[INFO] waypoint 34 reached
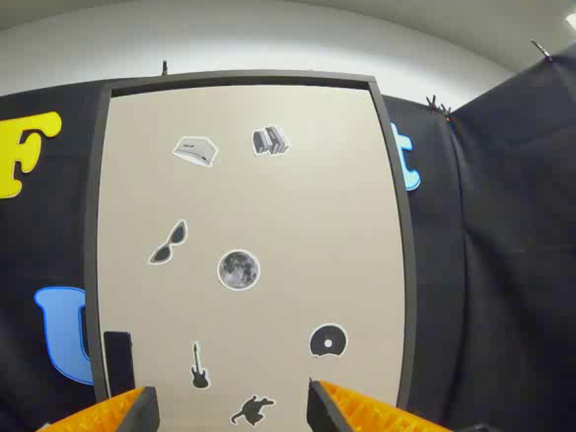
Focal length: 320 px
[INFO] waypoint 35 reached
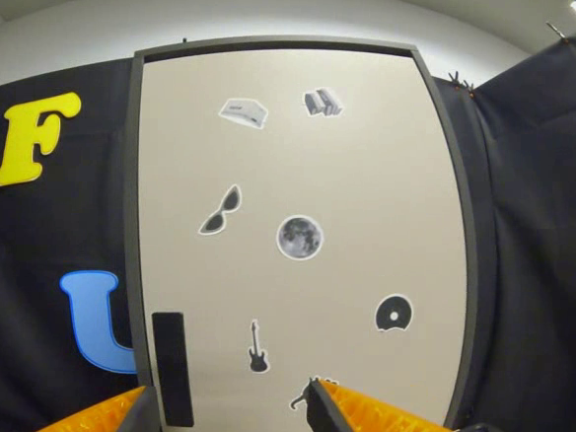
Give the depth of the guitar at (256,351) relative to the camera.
11.3 in
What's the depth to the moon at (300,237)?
12.4 in
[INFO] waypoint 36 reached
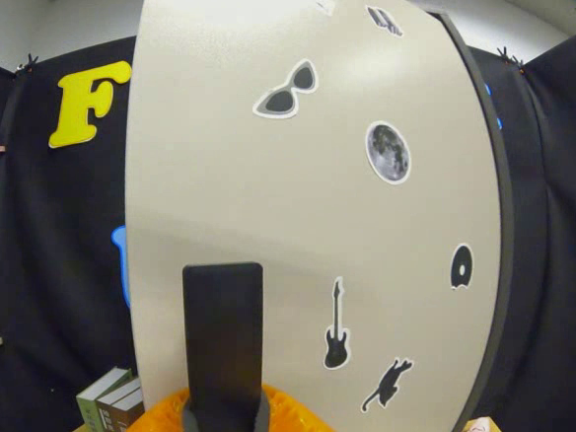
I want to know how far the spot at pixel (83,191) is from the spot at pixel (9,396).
17.3 in
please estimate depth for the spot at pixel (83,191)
17.3 in
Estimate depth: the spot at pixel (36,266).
16.1 in
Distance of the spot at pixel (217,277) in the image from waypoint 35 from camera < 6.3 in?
no
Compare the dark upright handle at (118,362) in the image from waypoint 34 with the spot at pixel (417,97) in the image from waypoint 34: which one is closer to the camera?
the dark upright handle at (118,362) in the image from waypoint 34
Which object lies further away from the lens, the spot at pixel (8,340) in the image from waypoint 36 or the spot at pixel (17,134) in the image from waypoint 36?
the spot at pixel (17,134) in the image from waypoint 36
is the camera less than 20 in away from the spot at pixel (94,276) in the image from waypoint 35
no
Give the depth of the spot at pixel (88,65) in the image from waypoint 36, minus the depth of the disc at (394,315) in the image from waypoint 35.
5.1 in
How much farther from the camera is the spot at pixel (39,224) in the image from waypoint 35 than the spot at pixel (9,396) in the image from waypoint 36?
14.8 in
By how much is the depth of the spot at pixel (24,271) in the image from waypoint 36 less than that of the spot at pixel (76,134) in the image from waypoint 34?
14.7 in
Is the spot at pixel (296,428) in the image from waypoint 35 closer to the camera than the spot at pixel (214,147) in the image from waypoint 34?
yes
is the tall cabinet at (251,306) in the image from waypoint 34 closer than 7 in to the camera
no
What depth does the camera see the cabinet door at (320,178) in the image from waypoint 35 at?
13.0 in
